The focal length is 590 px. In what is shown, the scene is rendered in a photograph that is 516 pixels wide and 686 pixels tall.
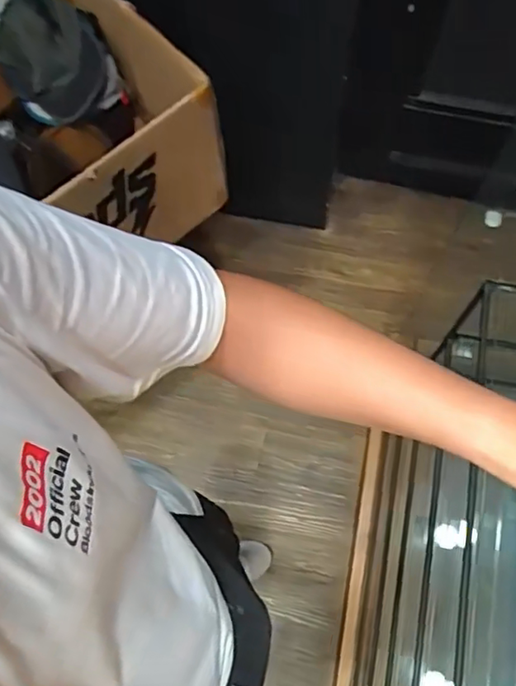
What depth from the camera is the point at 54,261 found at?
32.0cm

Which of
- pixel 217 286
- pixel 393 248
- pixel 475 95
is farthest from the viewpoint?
pixel 393 248

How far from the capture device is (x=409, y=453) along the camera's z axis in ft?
4.782

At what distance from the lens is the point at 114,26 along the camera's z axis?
108.2 centimetres

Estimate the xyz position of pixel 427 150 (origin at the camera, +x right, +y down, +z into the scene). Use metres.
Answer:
(0.446, -0.507, 1.562)

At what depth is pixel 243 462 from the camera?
1.530m

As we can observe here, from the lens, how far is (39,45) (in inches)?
41.68

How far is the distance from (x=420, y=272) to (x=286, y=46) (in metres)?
0.688

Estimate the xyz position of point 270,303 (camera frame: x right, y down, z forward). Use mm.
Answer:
(9, -28, 423)

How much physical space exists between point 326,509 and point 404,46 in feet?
3.524

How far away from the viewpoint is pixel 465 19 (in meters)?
1.134

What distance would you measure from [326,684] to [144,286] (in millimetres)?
1304

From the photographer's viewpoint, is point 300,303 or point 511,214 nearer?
point 300,303

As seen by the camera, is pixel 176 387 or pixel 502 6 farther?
pixel 176 387

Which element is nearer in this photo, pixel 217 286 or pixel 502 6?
pixel 217 286

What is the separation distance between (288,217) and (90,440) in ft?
4.767

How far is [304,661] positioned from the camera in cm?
137.2

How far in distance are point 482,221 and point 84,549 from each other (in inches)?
63.52

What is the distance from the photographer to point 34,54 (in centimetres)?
106.9

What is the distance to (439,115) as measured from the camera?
143.1cm

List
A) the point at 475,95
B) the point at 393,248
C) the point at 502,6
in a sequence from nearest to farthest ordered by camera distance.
1. the point at 502,6
2. the point at 475,95
3. the point at 393,248

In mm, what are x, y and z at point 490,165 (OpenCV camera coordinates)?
(611, -466, 1547)

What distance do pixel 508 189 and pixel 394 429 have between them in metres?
1.434
